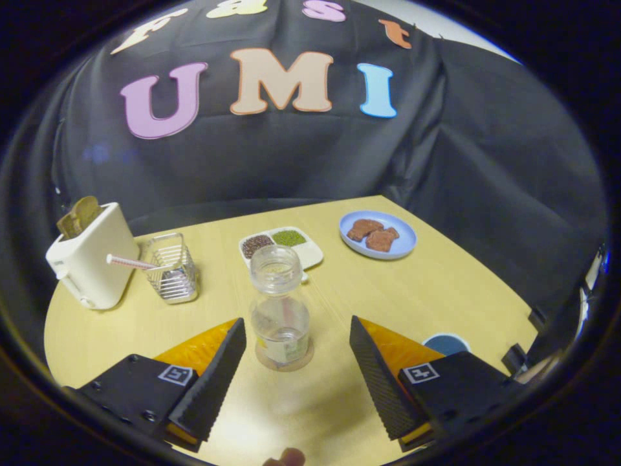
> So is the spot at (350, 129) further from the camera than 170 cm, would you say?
No.
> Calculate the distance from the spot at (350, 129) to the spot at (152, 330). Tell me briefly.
Around 87.4 cm, point to point.
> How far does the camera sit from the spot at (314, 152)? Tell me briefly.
Maybe 69.9 cm.
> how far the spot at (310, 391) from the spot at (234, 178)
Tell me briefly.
67.1 cm or so.
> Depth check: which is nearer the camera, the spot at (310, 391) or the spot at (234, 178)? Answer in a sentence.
The spot at (310, 391) is closer.
